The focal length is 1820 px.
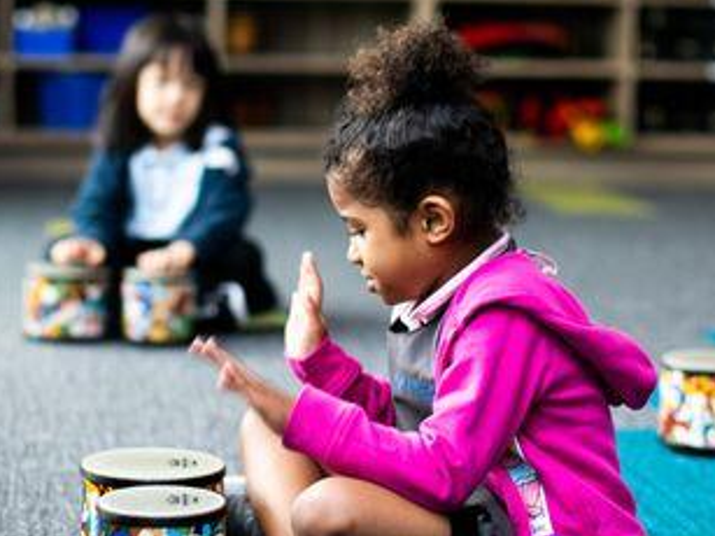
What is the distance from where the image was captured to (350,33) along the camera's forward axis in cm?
673

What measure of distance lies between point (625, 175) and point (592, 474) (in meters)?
4.76

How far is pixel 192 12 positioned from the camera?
642 centimetres

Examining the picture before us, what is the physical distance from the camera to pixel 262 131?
6.41 m

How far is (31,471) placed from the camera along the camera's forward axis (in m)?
2.45

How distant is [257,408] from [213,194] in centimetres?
184

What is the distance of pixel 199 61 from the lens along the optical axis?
3426 millimetres

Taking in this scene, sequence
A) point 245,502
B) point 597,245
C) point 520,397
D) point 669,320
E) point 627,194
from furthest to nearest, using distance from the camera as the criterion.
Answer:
point 627,194, point 597,245, point 669,320, point 245,502, point 520,397

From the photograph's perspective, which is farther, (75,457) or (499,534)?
(75,457)

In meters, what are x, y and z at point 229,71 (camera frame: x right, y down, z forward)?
(-0.45, -0.69, 6.38)

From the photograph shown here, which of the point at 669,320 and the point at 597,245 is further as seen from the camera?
the point at 597,245

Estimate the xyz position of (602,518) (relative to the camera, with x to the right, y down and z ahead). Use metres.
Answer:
(0.25, 0.25, 1.85)

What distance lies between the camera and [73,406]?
2.87m

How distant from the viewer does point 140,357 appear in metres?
3.27

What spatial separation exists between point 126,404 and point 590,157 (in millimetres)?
3848

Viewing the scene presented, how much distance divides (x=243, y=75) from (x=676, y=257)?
2.45 meters

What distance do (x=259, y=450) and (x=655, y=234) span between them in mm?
3194

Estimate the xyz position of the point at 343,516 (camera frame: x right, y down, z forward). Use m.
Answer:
(-0.01, 0.23, 1.71)

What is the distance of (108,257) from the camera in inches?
140

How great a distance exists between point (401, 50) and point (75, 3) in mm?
4755

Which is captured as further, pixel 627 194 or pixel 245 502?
pixel 627 194

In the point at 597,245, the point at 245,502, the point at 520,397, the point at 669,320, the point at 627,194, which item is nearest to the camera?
the point at 520,397

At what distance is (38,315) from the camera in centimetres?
339
